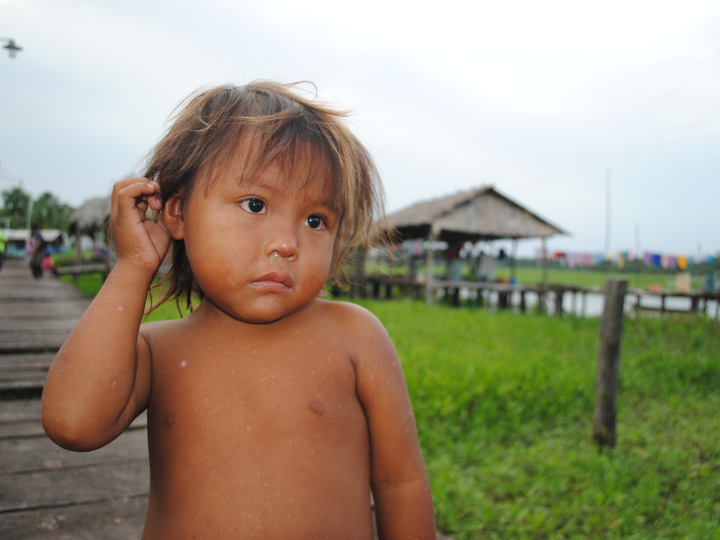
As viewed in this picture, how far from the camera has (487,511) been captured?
2.63m

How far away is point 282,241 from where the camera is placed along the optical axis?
2.96 feet

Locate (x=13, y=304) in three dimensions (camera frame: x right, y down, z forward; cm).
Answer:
(-593, 58, 843)

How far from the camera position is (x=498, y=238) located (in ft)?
57.0

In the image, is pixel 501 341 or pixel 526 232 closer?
pixel 501 341

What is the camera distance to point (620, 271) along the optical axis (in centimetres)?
1690

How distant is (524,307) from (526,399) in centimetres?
1096

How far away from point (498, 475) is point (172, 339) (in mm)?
2676

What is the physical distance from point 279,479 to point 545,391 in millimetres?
4295

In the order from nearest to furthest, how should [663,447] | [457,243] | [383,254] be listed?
[383,254] < [663,447] < [457,243]

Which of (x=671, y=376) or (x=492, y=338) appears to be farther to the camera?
(x=492, y=338)

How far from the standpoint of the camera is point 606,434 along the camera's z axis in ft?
12.1

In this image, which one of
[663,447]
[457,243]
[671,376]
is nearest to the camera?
[663,447]

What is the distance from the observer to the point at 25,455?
2098 millimetres

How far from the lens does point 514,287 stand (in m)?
13.8

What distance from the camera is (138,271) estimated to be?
3.02ft

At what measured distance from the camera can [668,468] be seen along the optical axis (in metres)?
3.32

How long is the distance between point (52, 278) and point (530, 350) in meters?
16.0

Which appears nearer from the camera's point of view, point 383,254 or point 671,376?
point 383,254

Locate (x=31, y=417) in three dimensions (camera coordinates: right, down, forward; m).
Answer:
(-1.76, 0.79, 2.64)

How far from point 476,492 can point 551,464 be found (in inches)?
28.2

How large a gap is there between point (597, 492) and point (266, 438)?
2706 millimetres

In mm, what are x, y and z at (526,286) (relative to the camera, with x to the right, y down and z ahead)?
(4737, 461, 14053)
